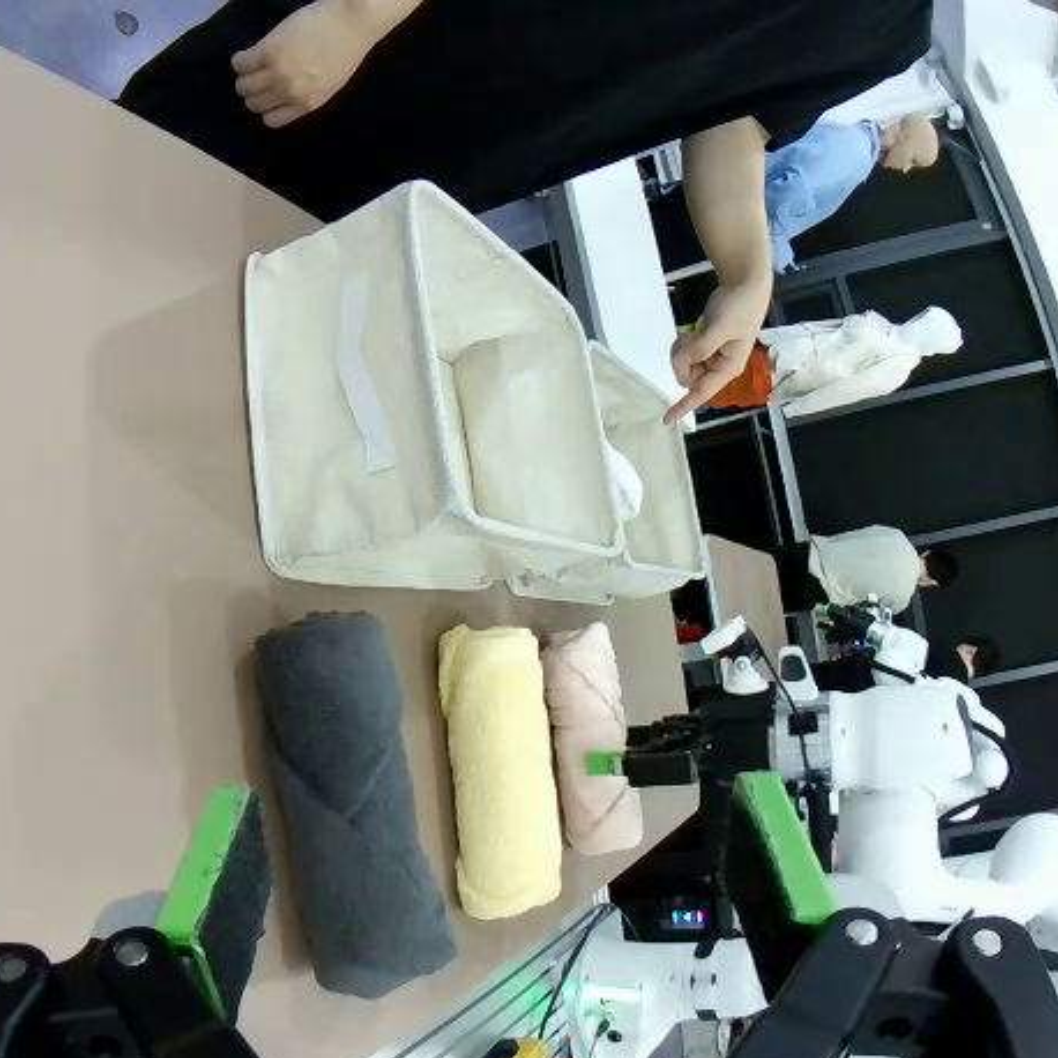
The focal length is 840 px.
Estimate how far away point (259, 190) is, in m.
0.539
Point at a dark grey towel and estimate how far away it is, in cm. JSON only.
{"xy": [373, 906], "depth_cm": 40.8}
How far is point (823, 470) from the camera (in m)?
4.400
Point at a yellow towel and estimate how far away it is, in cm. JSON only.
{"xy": [490, 675], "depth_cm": 59.5}
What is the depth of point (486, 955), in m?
0.608
